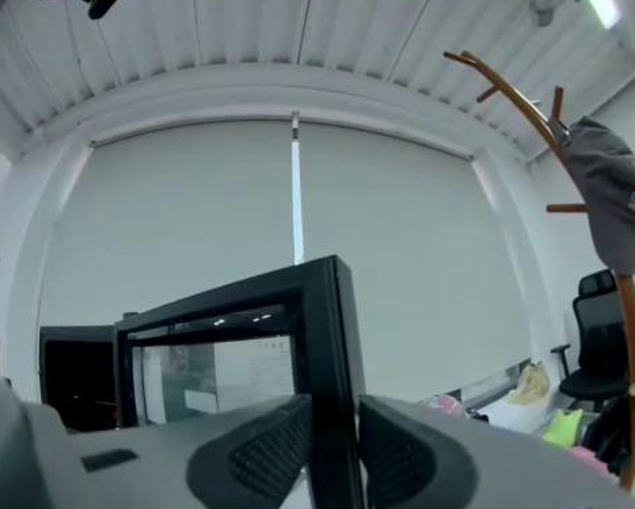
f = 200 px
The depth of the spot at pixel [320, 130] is 1.47 m.
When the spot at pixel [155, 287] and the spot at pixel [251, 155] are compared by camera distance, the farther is the spot at pixel [251, 155].
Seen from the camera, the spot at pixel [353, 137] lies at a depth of 1.50 m.
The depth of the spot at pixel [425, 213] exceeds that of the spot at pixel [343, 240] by 0.19 m.
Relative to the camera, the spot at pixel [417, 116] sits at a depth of 1.55 m.
